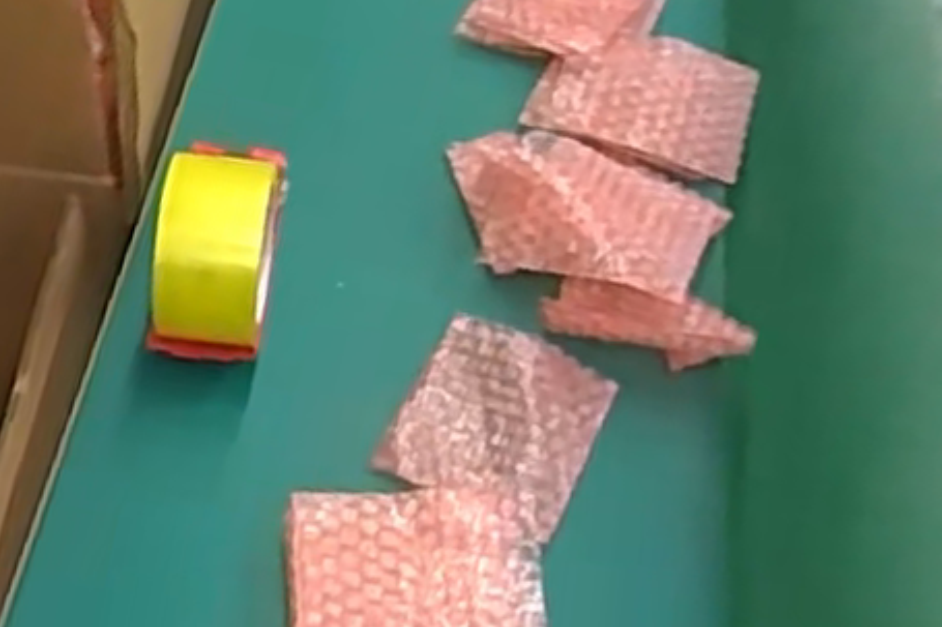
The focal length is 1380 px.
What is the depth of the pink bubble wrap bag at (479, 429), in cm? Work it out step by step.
Edges: (412, 386), (586, 464)
Actual span: about 10.3 cm
Span in pixels = sqrt((586 - 412)^2 + (464 - 386)^2) = 191 px
Depth = focal length * actual span / span in pixels = 1380 * 10.3 / 191 = 74.4 cm
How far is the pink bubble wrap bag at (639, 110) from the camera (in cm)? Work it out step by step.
Edges: (546, 66), (747, 134)
Actual span: about 13.5 cm
Span in pixels = sqrt((747 - 546)^2 + (134 - 66)^2) = 212 px
Depth = focal length * actual span / span in pixels = 1380 * 13.5 / 212 = 87.9 cm
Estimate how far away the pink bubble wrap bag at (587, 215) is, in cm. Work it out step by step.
Edges: (451, 175), (730, 215)
Actual span: about 16.6 cm
Span in pixels = sqrt((730 - 451)^2 + (215 - 175)^2) = 282 px
Depth = focal length * actual span / span in pixels = 1380 * 16.6 / 282 = 81.2 cm
